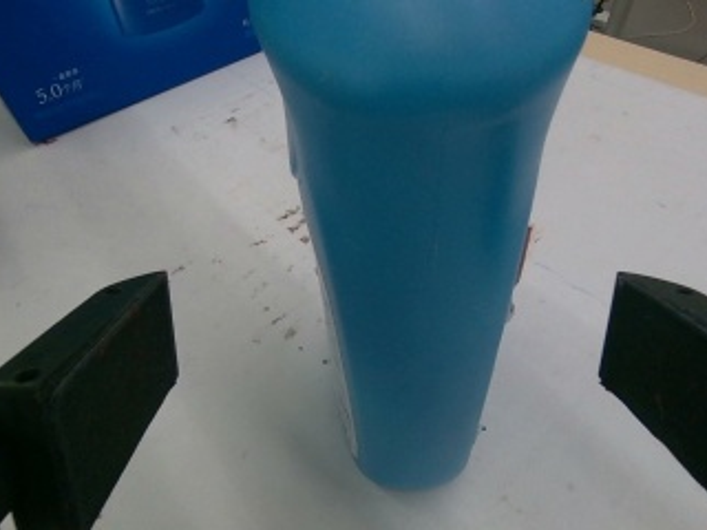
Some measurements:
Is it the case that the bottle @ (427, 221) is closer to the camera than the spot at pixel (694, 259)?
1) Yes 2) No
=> 1
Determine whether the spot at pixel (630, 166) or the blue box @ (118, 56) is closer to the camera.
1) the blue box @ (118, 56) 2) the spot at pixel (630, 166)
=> 2
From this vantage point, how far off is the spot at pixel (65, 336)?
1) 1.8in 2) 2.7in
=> 2
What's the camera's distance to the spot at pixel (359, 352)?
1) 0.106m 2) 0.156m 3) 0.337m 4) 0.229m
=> 1
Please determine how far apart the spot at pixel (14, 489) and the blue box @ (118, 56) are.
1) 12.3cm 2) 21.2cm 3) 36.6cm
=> 3
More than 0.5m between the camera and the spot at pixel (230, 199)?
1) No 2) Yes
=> 1
